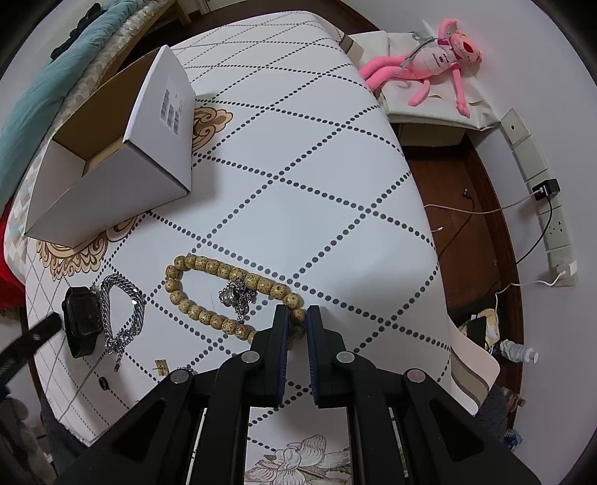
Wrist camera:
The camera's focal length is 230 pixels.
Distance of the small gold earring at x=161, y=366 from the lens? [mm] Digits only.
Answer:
129
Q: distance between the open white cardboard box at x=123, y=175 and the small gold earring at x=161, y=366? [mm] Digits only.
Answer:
129
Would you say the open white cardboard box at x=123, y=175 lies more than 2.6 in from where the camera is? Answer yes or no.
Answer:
Yes.
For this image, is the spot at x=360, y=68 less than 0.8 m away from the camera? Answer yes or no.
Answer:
Yes.
